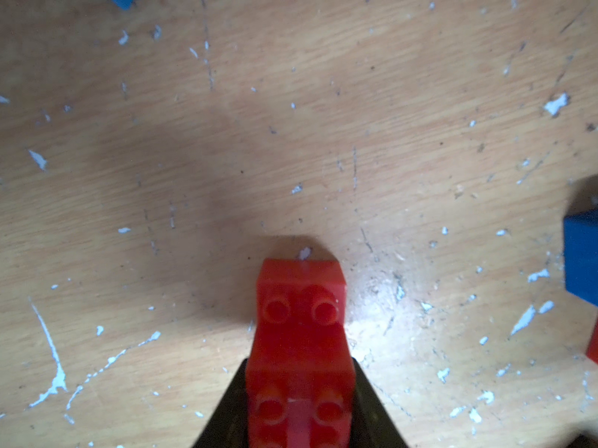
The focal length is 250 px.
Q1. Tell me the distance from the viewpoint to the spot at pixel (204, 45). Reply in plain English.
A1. The estimated depth of the spot at pixel (204, 45) from the camera is 8.2 centimetres.

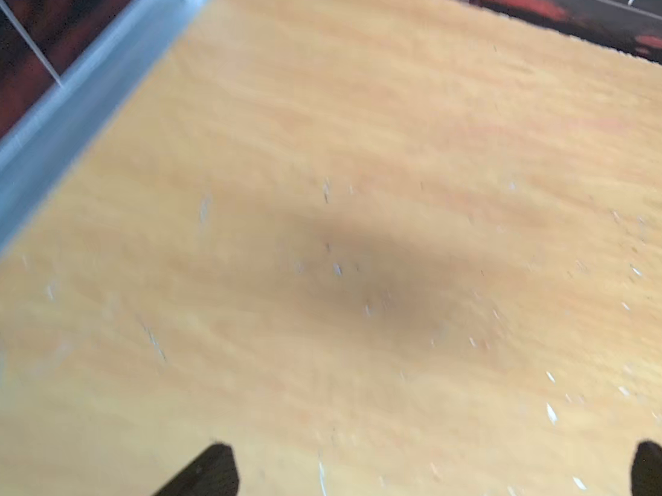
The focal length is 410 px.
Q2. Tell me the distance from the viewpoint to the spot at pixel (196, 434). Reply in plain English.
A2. The estimated depth of the spot at pixel (196, 434) from the camera is 25.4 centimetres.

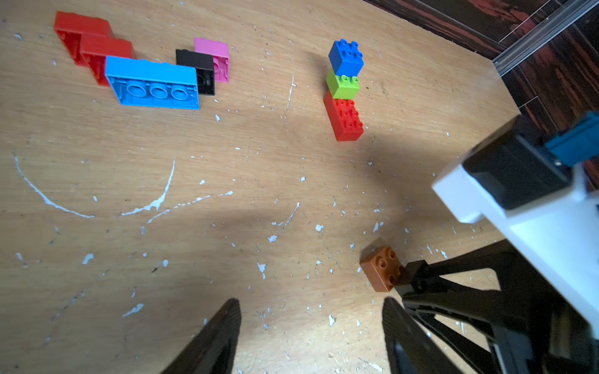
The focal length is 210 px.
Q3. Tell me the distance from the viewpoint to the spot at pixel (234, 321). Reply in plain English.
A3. The estimated depth of the spot at pixel (234, 321) from the camera is 8.8 centimetres.

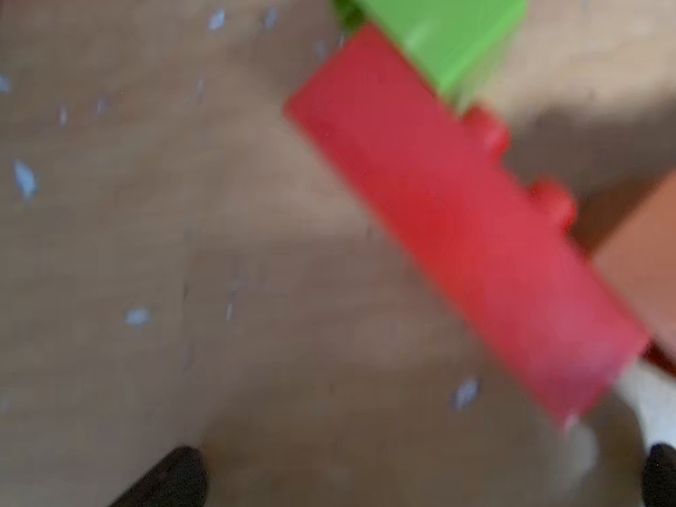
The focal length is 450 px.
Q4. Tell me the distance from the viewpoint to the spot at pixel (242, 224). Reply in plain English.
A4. The estimated depth of the spot at pixel (242, 224) from the camera is 10.3 centimetres.

